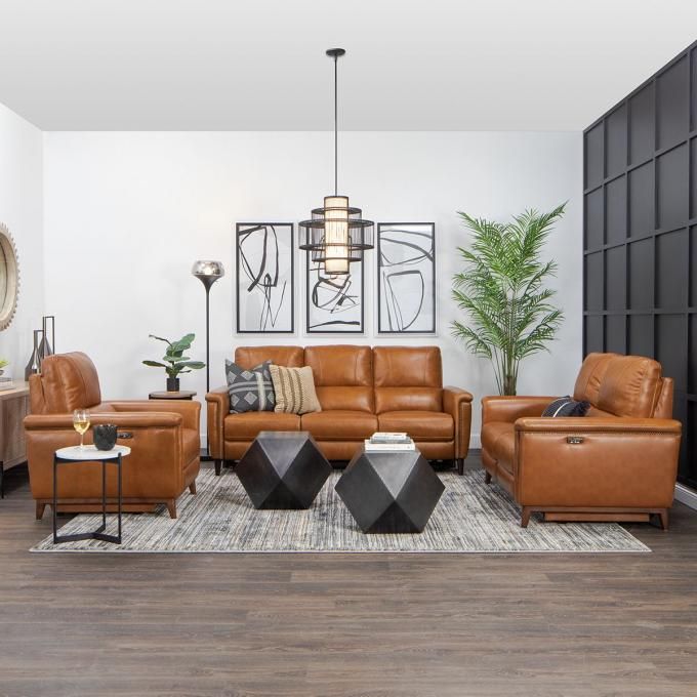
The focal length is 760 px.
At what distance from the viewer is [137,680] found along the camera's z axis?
250 cm

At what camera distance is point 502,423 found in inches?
214

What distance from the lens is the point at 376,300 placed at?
696 centimetres

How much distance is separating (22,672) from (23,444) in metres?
3.20

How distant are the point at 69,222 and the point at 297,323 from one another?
89.6 inches

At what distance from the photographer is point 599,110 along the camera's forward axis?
247 inches

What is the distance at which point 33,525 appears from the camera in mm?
4375

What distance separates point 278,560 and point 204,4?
2.95 metres

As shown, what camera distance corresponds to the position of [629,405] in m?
4.48

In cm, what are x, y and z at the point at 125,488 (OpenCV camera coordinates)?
(-128, 80, 438)

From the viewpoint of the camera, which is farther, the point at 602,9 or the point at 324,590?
the point at 602,9

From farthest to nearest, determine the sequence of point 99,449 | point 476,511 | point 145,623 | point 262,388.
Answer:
point 262,388
point 476,511
point 99,449
point 145,623

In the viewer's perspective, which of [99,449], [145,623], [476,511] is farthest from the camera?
[476,511]

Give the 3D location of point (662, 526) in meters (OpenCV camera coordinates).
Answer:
(1.76, 1.00, 4.28)

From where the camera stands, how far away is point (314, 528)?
428cm

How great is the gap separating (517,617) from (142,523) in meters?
2.27

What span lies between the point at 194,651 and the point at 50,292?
5037 millimetres

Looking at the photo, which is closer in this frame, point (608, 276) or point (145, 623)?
point (145, 623)

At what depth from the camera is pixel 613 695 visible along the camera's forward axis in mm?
2395

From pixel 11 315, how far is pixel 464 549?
13.4 feet

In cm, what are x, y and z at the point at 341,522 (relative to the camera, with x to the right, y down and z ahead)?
(-4, 100, 440)

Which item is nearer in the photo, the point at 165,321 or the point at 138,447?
the point at 138,447

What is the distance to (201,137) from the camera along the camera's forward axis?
6.94 metres
